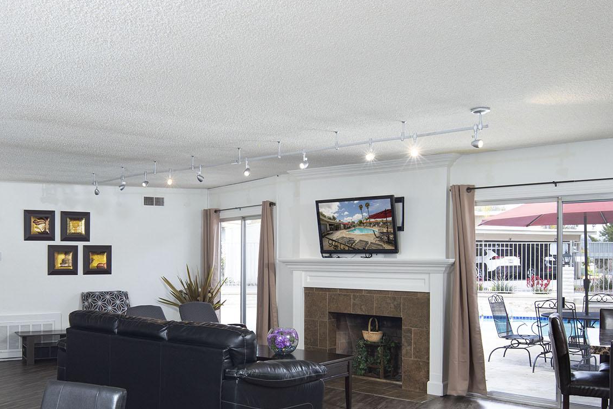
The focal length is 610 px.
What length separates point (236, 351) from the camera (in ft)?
13.0

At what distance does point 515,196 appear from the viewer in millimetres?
6588

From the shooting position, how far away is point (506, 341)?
928 cm

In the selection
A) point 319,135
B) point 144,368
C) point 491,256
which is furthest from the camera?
point 491,256

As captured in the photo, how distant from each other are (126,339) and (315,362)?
164cm

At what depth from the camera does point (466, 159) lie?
6.88 meters

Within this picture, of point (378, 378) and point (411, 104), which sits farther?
point (378, 378)

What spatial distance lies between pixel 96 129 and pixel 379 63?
2695 mm

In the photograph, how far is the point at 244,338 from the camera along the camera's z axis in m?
4.02

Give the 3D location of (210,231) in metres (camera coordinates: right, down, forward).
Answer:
(-1.54, 0.45, 9.54)

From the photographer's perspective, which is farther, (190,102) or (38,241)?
(38,241)

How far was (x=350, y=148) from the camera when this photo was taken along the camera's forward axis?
6417mm

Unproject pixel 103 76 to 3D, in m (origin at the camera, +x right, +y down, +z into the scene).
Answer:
(-1.29, -0.80, 3.83)

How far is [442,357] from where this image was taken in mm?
6581

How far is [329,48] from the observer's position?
351 centimetres

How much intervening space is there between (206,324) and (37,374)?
4.04 meters

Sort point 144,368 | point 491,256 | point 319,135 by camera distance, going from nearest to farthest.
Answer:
point 144,368 < point 319,135 < point 491,256

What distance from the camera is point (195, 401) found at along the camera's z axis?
158 inches

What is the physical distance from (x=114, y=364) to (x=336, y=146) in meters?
3.07

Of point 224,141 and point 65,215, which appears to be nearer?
point 224,141

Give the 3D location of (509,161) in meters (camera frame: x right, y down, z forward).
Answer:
(2.01, -0.38, 6.64)

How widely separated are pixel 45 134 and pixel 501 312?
19.2 feet

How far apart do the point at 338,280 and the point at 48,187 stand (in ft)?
14.8
